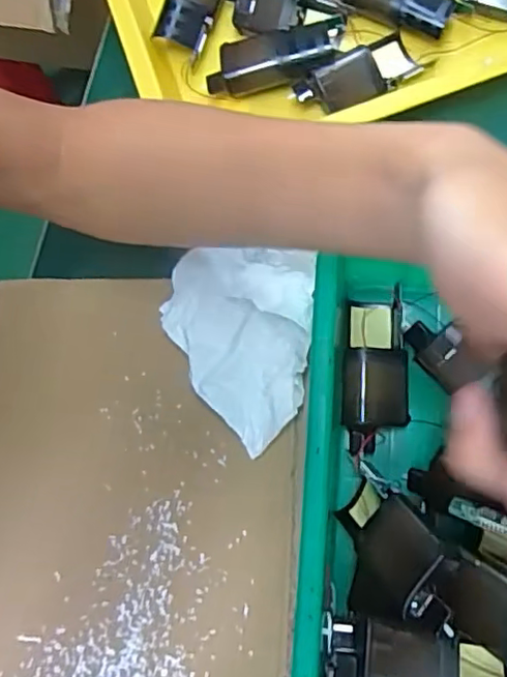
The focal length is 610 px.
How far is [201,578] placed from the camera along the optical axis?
357 mm

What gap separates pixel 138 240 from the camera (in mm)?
345

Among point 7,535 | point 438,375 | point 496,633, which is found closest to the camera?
point 496,633

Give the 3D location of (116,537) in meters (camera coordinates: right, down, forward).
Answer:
(-0.072, 0.107, 0.369)

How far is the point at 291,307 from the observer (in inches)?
13.48

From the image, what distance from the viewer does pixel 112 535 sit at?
0.371 m

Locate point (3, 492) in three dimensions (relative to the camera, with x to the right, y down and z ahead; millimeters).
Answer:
(-139, 85, 389)

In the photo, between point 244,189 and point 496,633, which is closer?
point 244,189

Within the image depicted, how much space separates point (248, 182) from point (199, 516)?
0.660 ft

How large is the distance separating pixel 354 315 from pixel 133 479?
159 mm

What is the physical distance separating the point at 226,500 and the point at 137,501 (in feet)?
0.166

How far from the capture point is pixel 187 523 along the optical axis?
14.33 inches

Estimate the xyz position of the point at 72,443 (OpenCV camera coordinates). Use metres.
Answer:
(-0.101, 0.058, 0.387)

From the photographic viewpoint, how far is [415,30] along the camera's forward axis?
39.9 cm

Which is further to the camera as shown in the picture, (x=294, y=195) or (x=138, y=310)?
(x=138, y=310)

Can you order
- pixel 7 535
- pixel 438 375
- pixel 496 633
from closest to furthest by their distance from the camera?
pixel 496 633
pixel 438 375
pixel 7 535

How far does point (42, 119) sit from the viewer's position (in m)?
0.301

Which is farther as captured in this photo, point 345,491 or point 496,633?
point 345,491

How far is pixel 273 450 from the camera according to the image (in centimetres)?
36.0

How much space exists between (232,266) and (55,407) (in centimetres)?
13.4

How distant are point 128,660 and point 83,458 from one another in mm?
109

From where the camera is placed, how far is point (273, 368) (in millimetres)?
364

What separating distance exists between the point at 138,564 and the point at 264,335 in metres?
0.142
